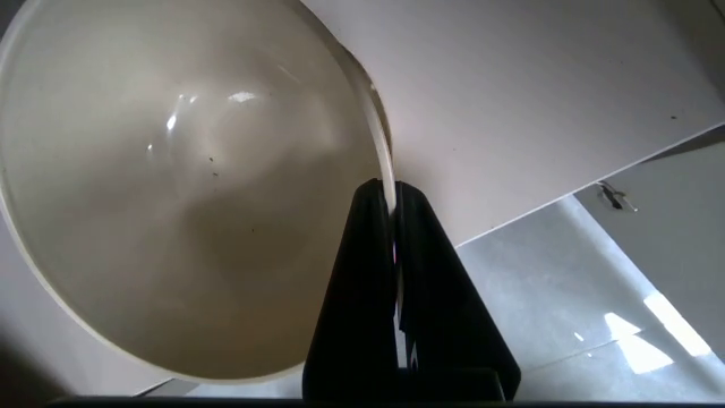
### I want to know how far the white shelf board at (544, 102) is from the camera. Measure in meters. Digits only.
0.186

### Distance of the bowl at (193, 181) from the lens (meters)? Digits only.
0.180

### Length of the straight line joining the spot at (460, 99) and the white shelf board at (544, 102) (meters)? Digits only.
0.041

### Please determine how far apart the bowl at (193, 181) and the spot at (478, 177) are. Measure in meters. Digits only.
0.144

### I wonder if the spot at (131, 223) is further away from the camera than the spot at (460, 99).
Nope.

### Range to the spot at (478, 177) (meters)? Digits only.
0.195

